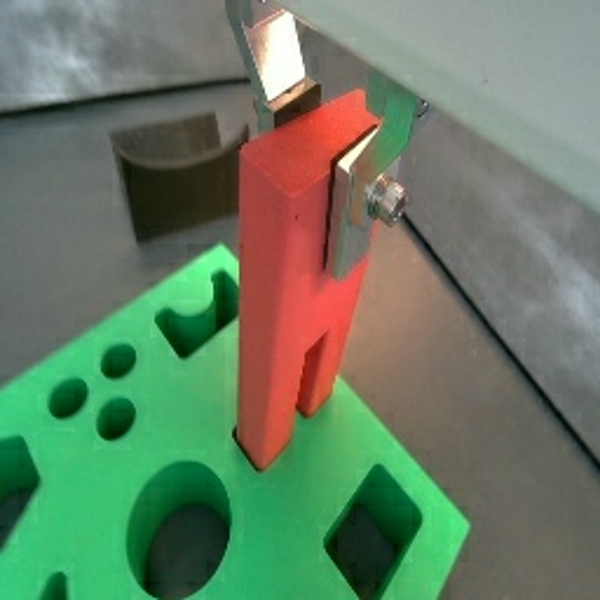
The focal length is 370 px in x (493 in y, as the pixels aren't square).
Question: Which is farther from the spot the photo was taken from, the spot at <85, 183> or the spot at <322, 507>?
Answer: the spot at <85, 183>

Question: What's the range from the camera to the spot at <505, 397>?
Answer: approximately 12.5 inches

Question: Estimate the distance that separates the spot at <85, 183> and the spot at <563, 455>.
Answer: approximately 19.6 inches

